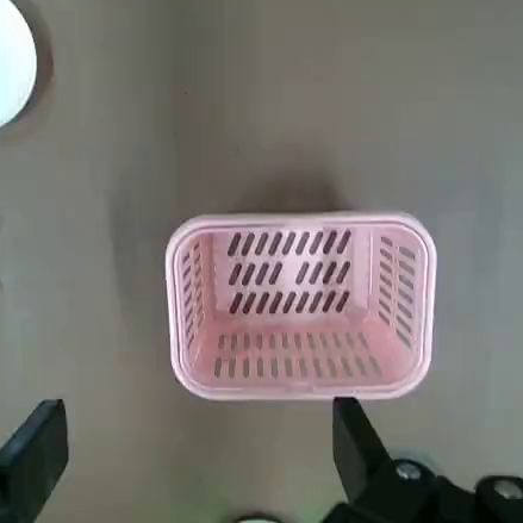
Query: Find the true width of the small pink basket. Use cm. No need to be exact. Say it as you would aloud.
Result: twenty-seven centimetres
